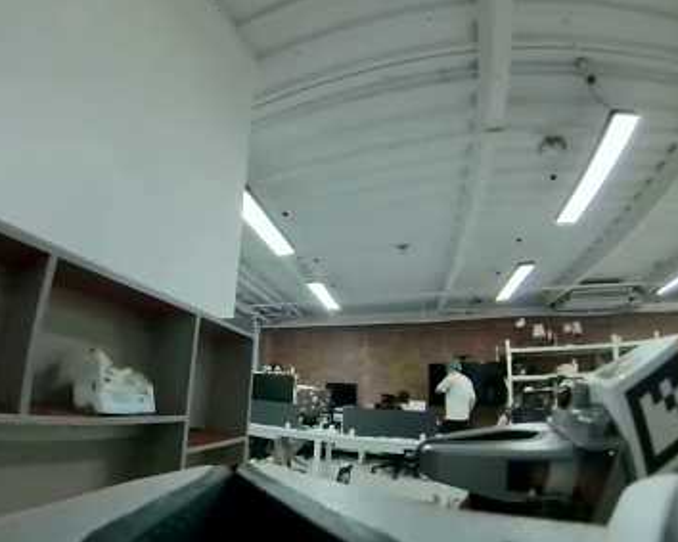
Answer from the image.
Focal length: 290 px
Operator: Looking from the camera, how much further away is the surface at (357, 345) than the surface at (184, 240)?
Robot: 14.8 ft behind.
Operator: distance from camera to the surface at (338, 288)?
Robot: It's roughly 15.8 ft from the lens.
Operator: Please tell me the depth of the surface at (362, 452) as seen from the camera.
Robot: About 15.0 ft from the camera.
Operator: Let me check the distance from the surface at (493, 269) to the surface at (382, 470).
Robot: It's about 11.1 ft.
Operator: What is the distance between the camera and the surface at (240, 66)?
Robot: Roughly 4.3 ft from the viewpoint.
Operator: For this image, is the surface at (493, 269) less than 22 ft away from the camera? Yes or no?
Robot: Yes.
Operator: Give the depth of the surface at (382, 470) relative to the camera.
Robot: It's about 12.9 ft away.
